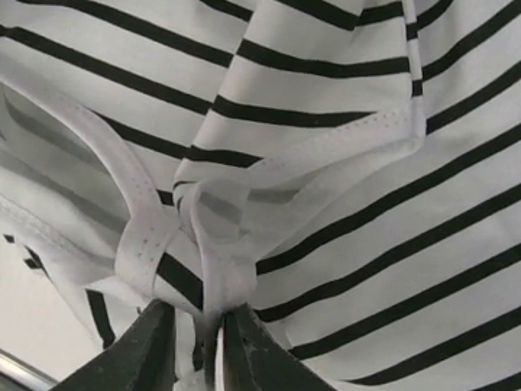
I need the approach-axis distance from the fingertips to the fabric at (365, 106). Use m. 0.074 m
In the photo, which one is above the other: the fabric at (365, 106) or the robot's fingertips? The fabric at (365, 106)
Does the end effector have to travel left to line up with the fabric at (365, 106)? No
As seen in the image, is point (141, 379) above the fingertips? No
